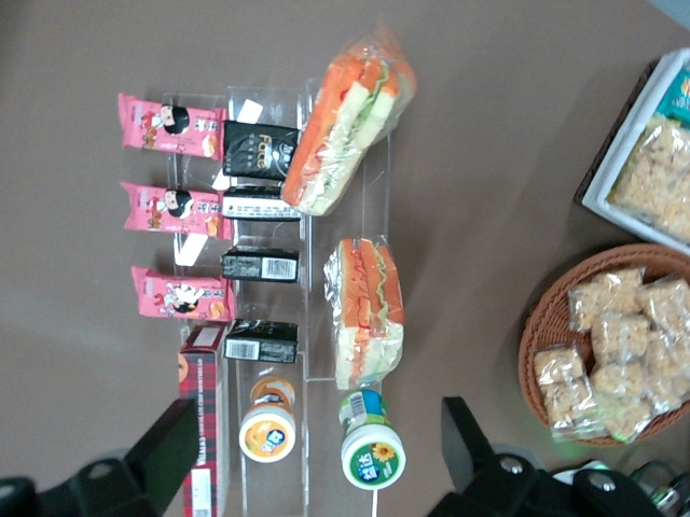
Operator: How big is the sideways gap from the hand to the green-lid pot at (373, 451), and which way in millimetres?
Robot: Right by 29 millimetres.
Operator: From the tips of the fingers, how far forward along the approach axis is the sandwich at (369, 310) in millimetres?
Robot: 162 millimetres.
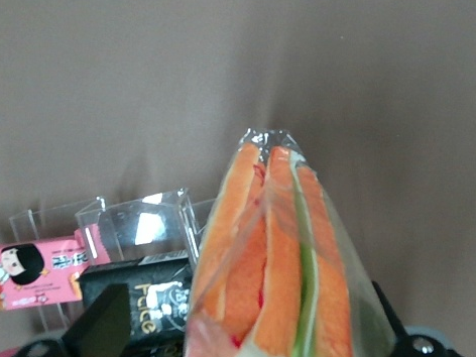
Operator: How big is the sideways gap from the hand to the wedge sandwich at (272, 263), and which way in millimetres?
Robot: Right by 10 millimetres.
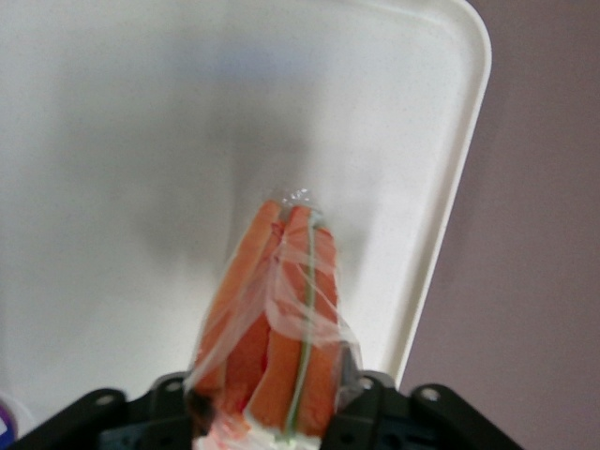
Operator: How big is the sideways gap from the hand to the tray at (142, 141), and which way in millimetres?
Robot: Left by 76 millimetres.
